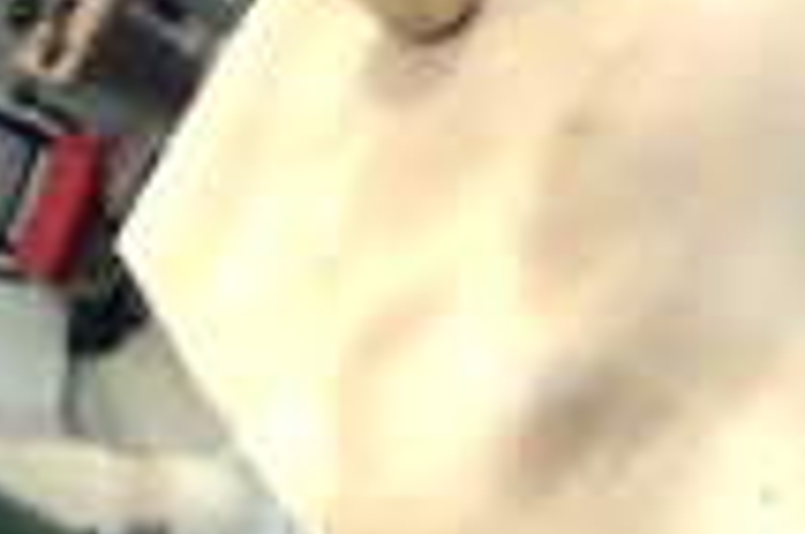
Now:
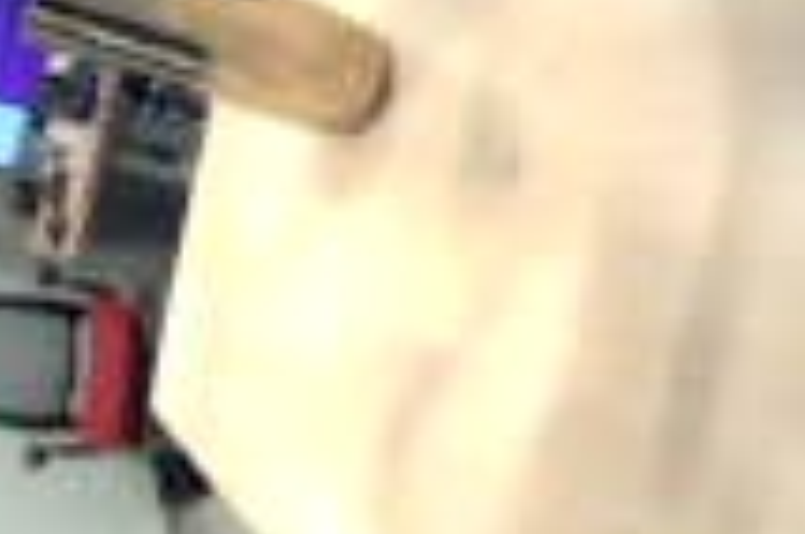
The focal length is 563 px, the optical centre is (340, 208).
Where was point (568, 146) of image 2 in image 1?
[620, 126]
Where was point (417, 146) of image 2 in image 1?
[478, 79]
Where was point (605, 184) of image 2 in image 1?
[643, 169]
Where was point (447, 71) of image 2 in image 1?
[530, 21]
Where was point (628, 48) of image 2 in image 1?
[700, 64]
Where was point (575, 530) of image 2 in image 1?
[525, 451]
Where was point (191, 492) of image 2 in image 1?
[97, 346]
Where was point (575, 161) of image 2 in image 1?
[622, 141]
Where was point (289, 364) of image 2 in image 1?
[283, 240]
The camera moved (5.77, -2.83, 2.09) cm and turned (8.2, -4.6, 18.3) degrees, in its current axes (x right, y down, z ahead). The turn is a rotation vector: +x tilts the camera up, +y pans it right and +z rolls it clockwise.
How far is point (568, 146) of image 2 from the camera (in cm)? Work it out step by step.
Match in image 1: (620, 126)
Lens distortion: too large to triangulate
Depth by eye ~ 31.8 cm
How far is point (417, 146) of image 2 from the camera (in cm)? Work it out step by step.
Match in image 1: (478, 79)
Lens distortion: small
Corrected for the turn = (478, 79) rotated by (-8.2, 4.6, -18.3) degrees = (487, 115)
Parallax in x = 487 - 417 = 70 px
Pixels from centre = 487 - 340 = 147 px
Depth = (focal length * move right - pixels from centre * move ahead) / parallax = (563 * 5.77 - 147 * 2.09) / 70 = (3248.51 - 307.23) / 70 = 2941.28 / 70 = 42.0 cm
